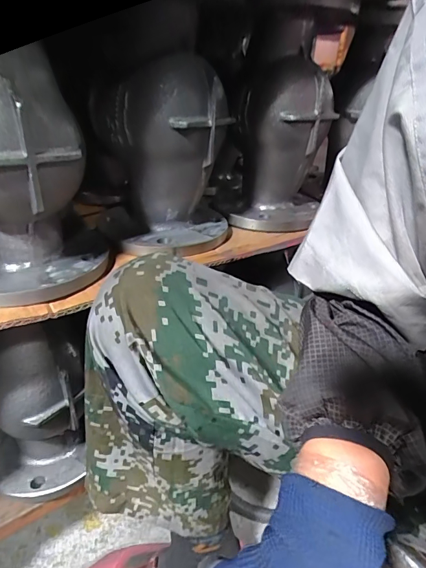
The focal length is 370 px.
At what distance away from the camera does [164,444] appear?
1.100 ft

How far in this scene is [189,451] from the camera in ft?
1.14

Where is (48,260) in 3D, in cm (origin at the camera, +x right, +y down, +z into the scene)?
(-16.8, -2.4, 38.0)

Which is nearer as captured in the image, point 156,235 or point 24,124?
point 24,124

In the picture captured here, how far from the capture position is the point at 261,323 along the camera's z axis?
310 millimetres

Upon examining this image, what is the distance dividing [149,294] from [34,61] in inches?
8.31

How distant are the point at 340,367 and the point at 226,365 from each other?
0.09 meters

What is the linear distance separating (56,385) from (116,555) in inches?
10.56

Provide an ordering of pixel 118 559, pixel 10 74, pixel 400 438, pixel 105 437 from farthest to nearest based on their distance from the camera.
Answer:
1. pixel 118 559
2. pixel 105 437
3. pixel 10 74
4. pixel 400 438

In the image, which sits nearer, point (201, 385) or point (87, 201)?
point (201, 385)

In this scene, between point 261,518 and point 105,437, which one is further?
point 261,518

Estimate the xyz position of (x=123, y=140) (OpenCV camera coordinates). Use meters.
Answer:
(-0.095, -0.152, 0.396)

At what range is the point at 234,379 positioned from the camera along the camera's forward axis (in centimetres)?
29.5

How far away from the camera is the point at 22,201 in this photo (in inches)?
12.37

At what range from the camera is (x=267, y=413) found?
300 mm

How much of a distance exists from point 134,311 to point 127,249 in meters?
0.16

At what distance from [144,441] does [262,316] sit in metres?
0.16

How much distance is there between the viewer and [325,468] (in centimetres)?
21.9

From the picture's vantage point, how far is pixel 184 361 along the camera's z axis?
0.944 feet

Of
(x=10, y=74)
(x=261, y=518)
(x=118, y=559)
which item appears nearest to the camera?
(x=10, y=74)

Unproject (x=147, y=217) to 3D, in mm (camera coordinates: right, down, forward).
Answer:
(-81, -83, 463)

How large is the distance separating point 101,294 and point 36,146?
127mm

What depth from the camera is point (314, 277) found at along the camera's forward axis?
28.1cm
